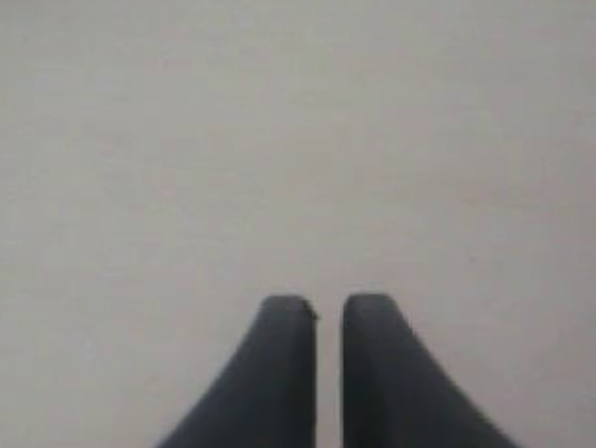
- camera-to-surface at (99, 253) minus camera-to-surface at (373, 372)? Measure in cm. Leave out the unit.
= 34.2
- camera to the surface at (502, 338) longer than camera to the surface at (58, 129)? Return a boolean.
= False
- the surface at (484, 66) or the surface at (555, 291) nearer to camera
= surface at (555, 291)
